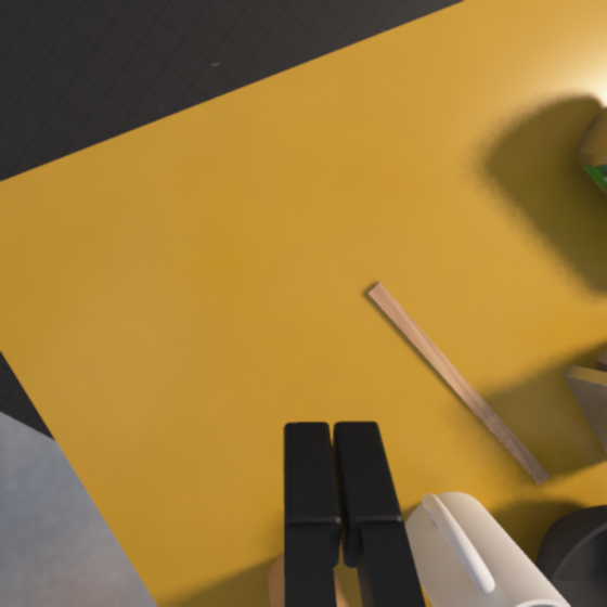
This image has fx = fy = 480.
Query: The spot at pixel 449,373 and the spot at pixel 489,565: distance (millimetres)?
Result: 112
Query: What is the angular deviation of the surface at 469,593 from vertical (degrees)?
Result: 0
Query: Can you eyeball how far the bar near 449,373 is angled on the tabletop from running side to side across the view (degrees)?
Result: 48
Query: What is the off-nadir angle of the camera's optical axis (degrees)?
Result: 16
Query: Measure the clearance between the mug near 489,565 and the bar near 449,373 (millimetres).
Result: 40
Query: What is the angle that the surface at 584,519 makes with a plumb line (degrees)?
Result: 29
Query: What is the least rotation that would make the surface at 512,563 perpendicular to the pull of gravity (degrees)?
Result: 90
